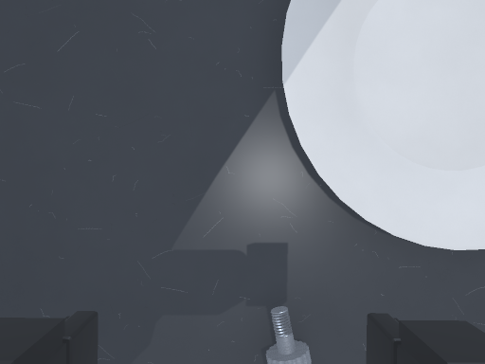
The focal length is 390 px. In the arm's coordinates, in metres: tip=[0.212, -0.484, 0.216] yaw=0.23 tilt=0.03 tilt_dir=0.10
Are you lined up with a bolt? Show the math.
Bolt: at (285, 341)
Going straight down, the gripper lands at: (226, 251)
Error right in the image: about 0.039 m
Error up in the image: about -0.054 m
Image right, in the arm's axes = (cos(yaw), sin(yaw)) = (cos(0.23), sin(0.23)) = (0.974, 0.228)
Image up, in the arm's axes = (-sin(yaw), cos(yaw)) = (-0.228, 0.974)
Move = error right * image right + error up * image up = 0.039 * (0.974, 0.228) + (-0.054) * (-0.228, 0.974) = (0.050, -0.044) m
Goal = tip + move = (0.212, -0.484) + (0.050, -0.044) = (0.262, -0.528) m
Distance to move = sqrt(0.050^2 + (-0.044)^2) = 0.067 m
Lined up (within 0.02 m)? 0.067 >= 0.02, so no
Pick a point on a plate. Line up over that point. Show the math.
Plate: at (394, 111)
Going straight down, the gripper lands at: (226, 251)
Error right in the image: about 0.114 m
Error up in the image: about 0.098 m
Image right, in the arm's axes = (cos(yaw), sin(yaw)) = (cos(0.23), sin(0.23)) = (0.974, 0.228)
Image up, in the arm's axes = (-sin(yaw), cos(yaw)) = (-0.228, 0.974)
Move = error right * image right + error up * image up = 0.114 * (0.974, 0.228) + 0.098 * (-0.228, 0.974) = (0.089, 0.121) m
Goal = tip + move = (0.212, -0.484) + (0.089, 0.121) = (0.301, -0.363) m
Distance to move = sqrt(0.089^2 + 0.121^2) = 0.150 m
Lined up already (within 0.02 m)? 0.150 >= 0.02, so no
